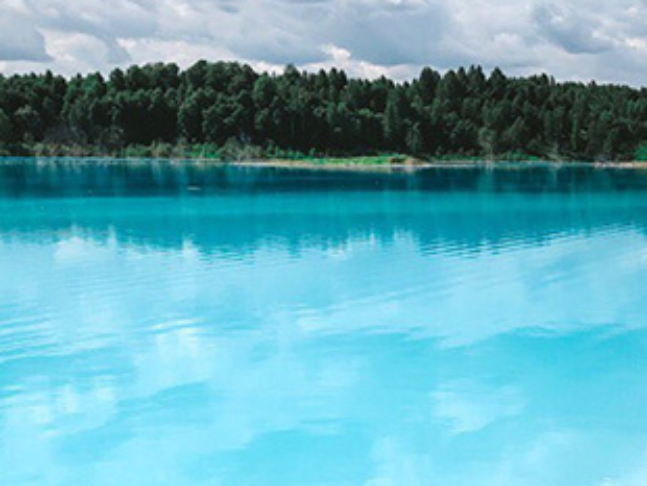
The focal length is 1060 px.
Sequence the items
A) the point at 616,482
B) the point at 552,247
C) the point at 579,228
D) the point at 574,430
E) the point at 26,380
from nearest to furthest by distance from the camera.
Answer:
the point at 616,482
the point at 574,430
the point at 26,380
the point at 552,247
the point at 579,228

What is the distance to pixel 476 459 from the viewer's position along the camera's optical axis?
943 cm

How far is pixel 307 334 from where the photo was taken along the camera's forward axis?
1575 centimetres

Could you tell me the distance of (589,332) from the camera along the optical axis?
1560cm

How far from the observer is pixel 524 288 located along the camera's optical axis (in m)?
20.0

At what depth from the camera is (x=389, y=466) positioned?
9.42 meters

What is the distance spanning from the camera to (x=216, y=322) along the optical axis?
55.4ft

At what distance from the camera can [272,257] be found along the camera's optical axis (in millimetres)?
26146

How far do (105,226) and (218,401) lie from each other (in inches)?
954

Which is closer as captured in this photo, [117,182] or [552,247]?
[552,247]

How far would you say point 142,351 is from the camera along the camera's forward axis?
1468 centimetres

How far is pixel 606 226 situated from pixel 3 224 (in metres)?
19.9

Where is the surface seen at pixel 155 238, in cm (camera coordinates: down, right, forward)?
(-8, -477, 3111)

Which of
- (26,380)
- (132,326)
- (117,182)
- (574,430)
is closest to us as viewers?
(574,430)

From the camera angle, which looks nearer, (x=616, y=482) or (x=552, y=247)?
(x=616, y=482)

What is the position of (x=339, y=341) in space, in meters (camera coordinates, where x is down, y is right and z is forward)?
(1.41, 0.23, 15.17)

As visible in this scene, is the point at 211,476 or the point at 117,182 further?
the point at 117,182

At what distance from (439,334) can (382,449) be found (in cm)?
568

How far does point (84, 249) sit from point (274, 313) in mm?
11375

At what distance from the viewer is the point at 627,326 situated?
52.7 feet

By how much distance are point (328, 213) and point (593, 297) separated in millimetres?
23834

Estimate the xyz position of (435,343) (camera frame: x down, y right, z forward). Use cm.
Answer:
(142, 159, 1489)

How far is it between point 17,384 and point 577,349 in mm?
7284
